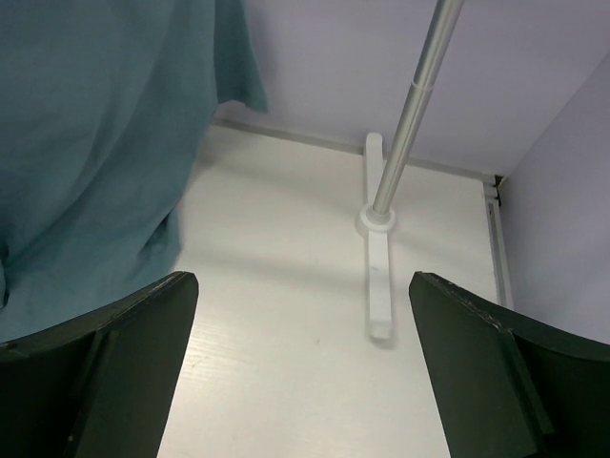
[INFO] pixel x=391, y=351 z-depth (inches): 18.8
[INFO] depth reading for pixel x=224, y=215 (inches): 22.5
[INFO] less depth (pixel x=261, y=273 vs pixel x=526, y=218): pixel x=261, y=273
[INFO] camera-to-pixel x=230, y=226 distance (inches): 22.1
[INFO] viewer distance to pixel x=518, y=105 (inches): 23.0
